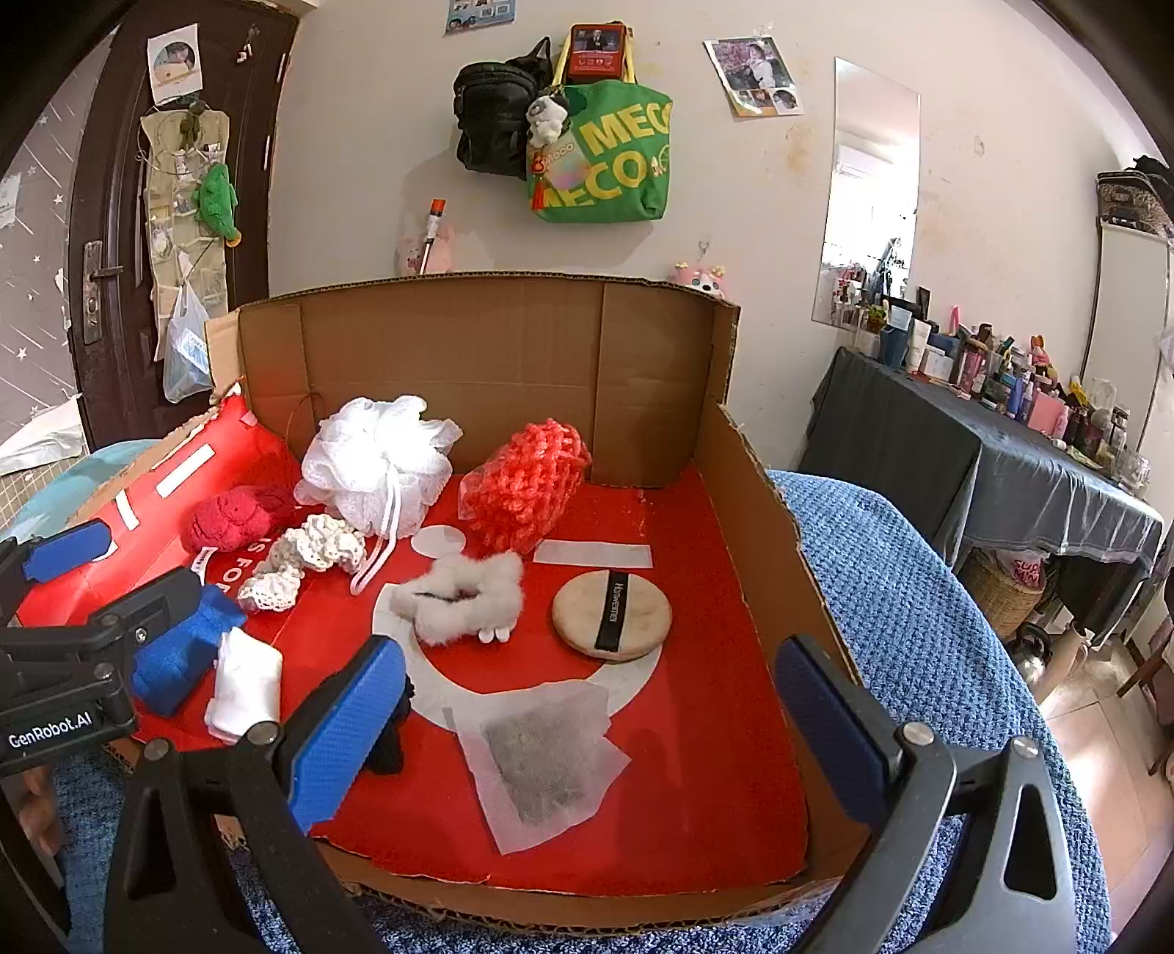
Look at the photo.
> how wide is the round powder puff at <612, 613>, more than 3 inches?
No
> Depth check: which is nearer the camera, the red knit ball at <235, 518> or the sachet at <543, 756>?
The sachet
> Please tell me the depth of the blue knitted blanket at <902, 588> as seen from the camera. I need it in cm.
23.2 centimeters
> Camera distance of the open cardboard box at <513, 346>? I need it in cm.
25.9 centimeters
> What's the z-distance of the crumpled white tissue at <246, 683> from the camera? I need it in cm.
12.2 centimeters
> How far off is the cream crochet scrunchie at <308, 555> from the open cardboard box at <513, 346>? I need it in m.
0.168 meters
